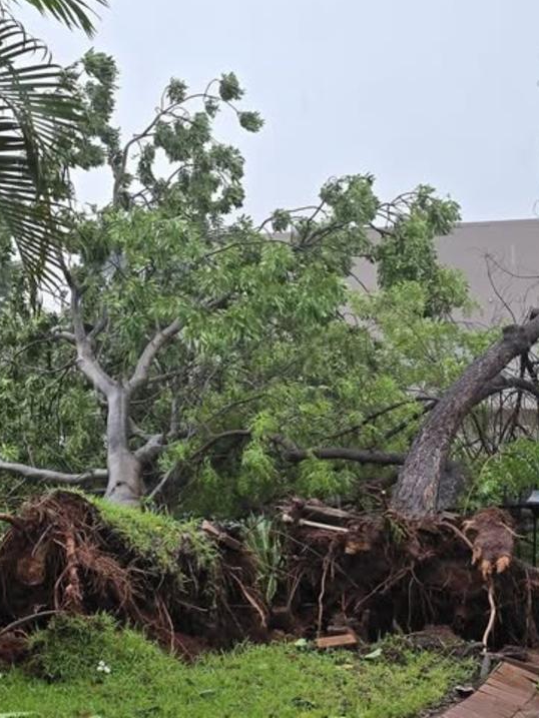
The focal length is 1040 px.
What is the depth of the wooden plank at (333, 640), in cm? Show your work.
Endpoints: (313, 640), (359, 638)
True size ≈ 25.6 cm
Size in pixels = √((359 - 313)² + (640 - 638)²) = 46 px
Distance = focal length · true size / size in pixels = 1040 · 25.6 / 46 = 578.8 cm
